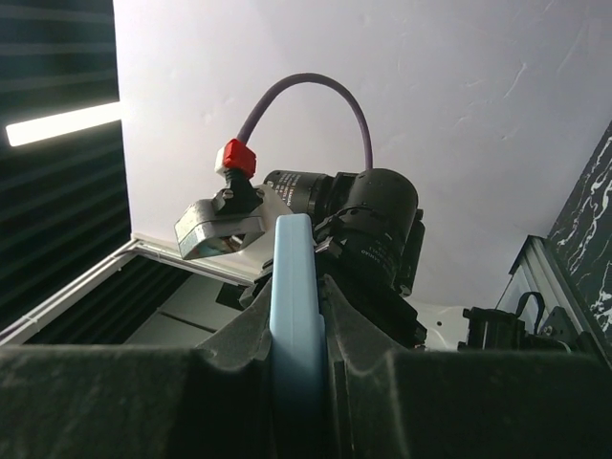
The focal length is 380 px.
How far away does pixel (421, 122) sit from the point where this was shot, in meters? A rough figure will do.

0.70 meters

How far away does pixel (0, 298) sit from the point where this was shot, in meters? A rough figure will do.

2.13 meters

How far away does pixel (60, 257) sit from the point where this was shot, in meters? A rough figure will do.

2.47 meters

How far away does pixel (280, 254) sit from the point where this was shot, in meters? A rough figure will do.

0.11 meters

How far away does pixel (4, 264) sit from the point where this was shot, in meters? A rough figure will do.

2.10 meters

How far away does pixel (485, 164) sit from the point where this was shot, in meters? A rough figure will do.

0.70 meters

